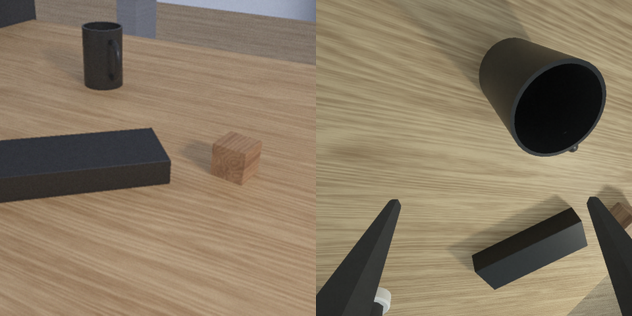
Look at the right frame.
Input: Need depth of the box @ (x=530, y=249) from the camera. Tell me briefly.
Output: The box @ (x=530, y=249) has a depth from the camera of 37.9 cm.
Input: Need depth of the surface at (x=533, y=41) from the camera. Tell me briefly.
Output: The surface at (x=533, y=41) has a depth from the camera of 22.0 cm.
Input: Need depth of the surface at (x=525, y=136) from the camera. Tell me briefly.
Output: The surface at (x=525, y=136) has a depth from the camera of 18.6 cm.
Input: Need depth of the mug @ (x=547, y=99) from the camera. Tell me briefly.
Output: The mug @ (x=547, y=99) has a depth from the camera of 21.9 cm.
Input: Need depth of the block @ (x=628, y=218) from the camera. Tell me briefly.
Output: The block @ (x=628, y=218) has a depth from the camera of 38.2 cm.
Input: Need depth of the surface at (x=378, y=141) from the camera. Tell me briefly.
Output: The surface at (x=378, y=141) has a depth from the camera of 25.3 cm.
